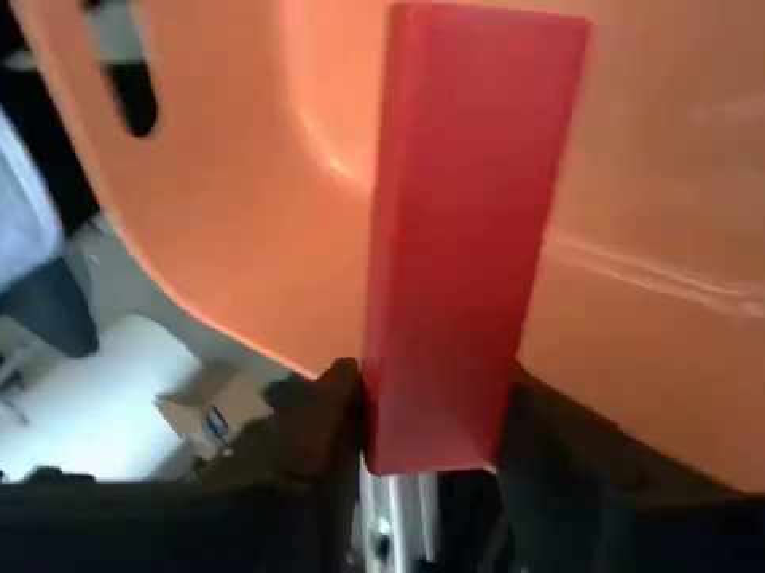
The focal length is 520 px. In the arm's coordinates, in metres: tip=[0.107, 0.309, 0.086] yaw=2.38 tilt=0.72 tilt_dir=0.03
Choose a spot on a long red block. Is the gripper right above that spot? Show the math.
Long red block: pixel (470, 239)
Where the gripper would land: (563, 176)
Offset right in the image ≈ 0.003 m
Offset up in the image ≈ 0.042 m, after correcting for the viewing angle (in raw pixels, the point is below the landing spot)
Image right, in the arm's axes = (cos(yaw), sin(yaw)) = (cos(2.38), sin(2.38)) = (-0.724, 0.690)
Image up, in the arm's axes = (-sin(yaw), cos(yaw)) = (-0.690, -0.724)
Move = offset right · image right + offset up · image up = 0.003 · (-0.724, 0.690) + 0.042 · (-0.690, -0.724) = (-0.031, -0.028) m
Goal = tip + move = (0.107, 0.309) + (-0.031, -0.028) = (0.076, 0.281) m
Distance to move = √((-0.031)² + (-0.028)²) = 0.042 m
Lined up (within 0.02 m)? 0.042 ≥ 0.02, so no
